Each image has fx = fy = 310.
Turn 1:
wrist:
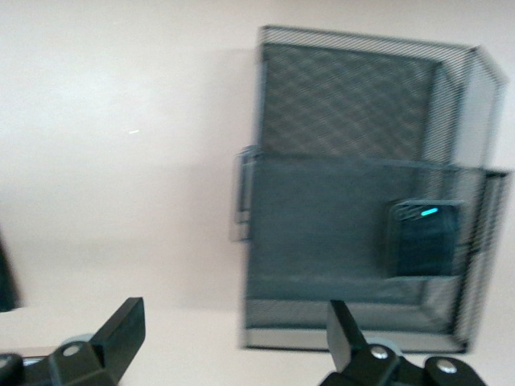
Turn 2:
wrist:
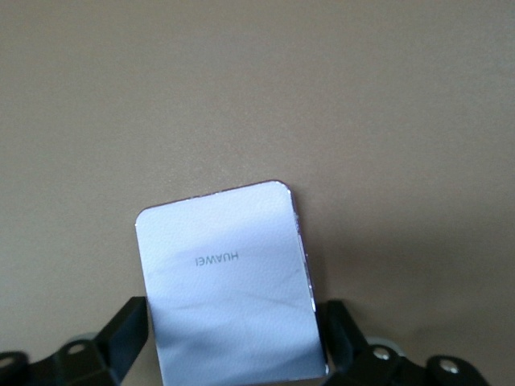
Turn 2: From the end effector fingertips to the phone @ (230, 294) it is 3.2 cm.
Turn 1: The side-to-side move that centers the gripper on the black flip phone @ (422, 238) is 17.7 cm right.
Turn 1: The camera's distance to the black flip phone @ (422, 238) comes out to 31.2 cm.
